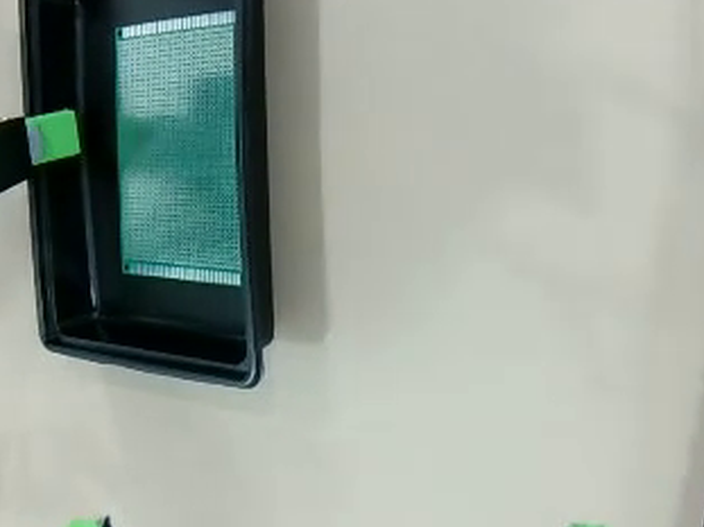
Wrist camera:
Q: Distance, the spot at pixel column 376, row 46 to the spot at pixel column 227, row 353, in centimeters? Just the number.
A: 14.3
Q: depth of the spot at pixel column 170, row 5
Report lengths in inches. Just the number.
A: 13.7
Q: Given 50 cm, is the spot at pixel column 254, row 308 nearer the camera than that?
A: Yes
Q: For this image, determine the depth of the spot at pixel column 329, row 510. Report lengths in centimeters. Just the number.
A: 34.9
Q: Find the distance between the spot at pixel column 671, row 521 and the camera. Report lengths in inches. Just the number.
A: 10.6
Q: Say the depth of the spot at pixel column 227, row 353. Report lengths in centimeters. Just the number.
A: 34.2
